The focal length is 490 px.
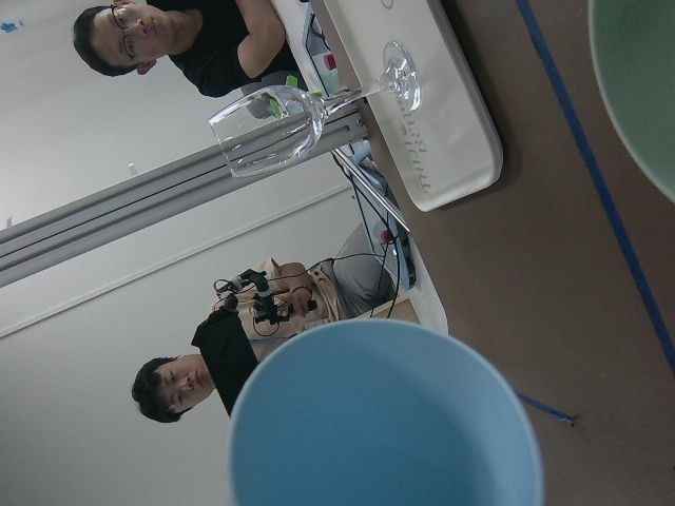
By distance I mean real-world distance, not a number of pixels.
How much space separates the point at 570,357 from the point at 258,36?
123.7 cm

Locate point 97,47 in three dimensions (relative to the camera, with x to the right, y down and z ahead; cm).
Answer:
(-65.2, -56.4, 132.5)

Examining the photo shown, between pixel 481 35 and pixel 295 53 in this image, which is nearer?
pixel 481 35

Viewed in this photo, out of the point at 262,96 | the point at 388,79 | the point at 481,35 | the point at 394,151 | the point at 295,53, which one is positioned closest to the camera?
the point at 481,35

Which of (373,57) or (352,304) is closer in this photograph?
(373,57)

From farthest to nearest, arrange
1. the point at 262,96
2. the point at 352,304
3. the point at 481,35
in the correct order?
the point at 352,304 > the point at 262,96 > the point at 481,35

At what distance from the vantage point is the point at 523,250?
41.9cm

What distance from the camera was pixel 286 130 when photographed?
45.8 centimetres

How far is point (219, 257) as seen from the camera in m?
2.51

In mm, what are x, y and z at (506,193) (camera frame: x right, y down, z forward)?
(139, -52, 406)

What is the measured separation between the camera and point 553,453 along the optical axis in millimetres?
543

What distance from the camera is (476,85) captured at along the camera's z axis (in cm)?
37.3

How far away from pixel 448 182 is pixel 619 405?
247mm

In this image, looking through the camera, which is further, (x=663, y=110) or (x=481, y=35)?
(x=481, y=35)

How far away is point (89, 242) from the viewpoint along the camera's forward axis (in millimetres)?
622

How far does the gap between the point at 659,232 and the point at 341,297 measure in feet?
4.73

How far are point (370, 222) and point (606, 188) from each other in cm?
91.9

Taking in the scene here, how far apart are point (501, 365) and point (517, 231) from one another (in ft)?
0.74

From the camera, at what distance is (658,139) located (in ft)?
0.62

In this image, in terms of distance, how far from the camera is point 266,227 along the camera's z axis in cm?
255.5

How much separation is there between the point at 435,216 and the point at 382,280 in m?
0.94

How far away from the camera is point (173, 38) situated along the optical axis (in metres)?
1.40

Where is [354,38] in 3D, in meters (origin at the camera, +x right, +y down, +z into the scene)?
(0.020, -0.253, 0.570)
